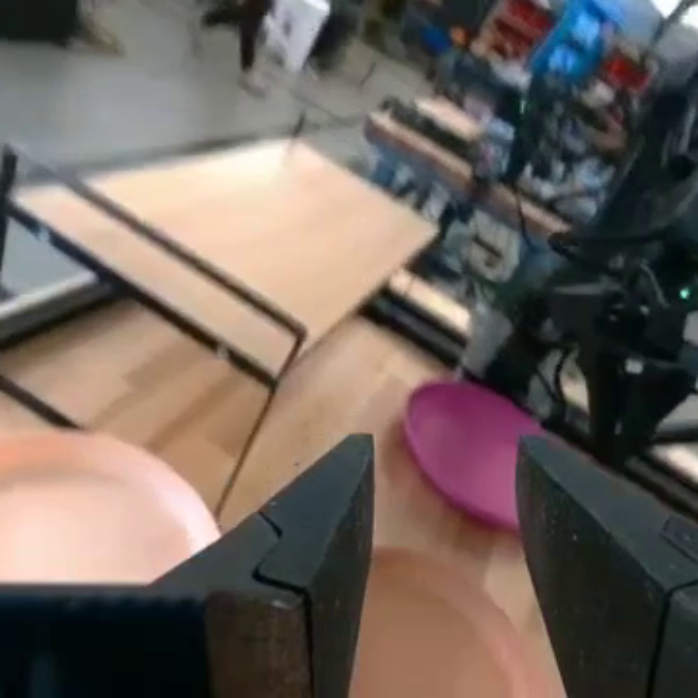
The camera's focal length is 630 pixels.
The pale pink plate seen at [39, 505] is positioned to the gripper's left.
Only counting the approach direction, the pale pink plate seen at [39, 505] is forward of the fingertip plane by 9 inches.
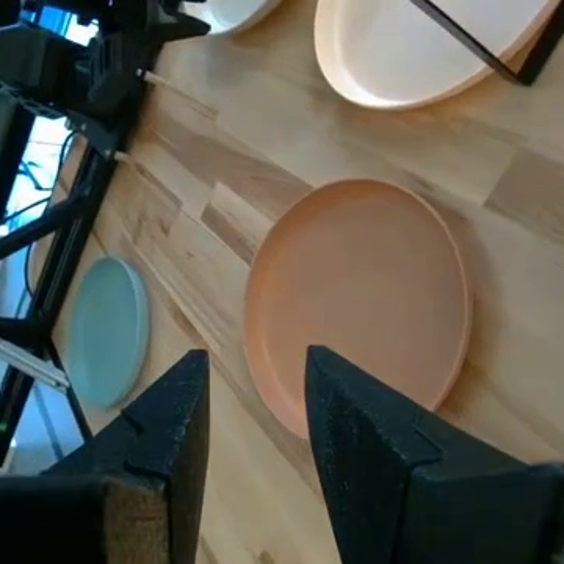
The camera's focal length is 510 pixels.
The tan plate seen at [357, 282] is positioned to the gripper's right.
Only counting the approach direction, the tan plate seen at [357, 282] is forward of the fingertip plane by 10 inches.
